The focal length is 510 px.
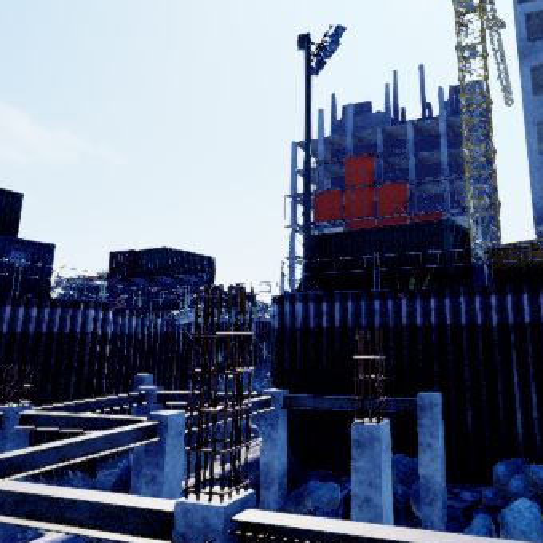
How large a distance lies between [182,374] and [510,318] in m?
23.0

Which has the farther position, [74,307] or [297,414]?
[74,307]

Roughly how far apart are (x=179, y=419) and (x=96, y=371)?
39.1ft

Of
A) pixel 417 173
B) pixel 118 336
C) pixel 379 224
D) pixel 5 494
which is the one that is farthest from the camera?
pixel 417 173

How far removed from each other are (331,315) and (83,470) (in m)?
11.9

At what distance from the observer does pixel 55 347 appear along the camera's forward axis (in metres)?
21.7

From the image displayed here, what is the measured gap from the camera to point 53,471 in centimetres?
2169

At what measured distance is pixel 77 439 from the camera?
419 inches

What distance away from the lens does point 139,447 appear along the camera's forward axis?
755 inches

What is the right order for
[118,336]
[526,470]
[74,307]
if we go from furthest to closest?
[118,336], [74,307], [526,470]

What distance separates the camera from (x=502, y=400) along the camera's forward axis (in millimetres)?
15414

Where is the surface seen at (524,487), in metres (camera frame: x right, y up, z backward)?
(7.06, -5.96, -13.87)

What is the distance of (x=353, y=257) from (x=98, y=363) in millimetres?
11681

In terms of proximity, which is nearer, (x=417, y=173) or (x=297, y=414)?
(x=297, y=414)

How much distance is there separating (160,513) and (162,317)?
26.8m

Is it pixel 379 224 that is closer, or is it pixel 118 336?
pixel 118 336

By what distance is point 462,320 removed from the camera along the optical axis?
53.3ft

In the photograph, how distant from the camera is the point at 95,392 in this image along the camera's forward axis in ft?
76.7

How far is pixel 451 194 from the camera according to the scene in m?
59.5

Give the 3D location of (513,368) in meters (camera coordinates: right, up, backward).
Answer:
(7.59, -3.01, -15.32)

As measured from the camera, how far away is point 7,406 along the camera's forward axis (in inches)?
597

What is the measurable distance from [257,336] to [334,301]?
23.4 meters

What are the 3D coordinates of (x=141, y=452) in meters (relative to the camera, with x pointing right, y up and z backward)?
(-4.16, -6.00, -19.12)
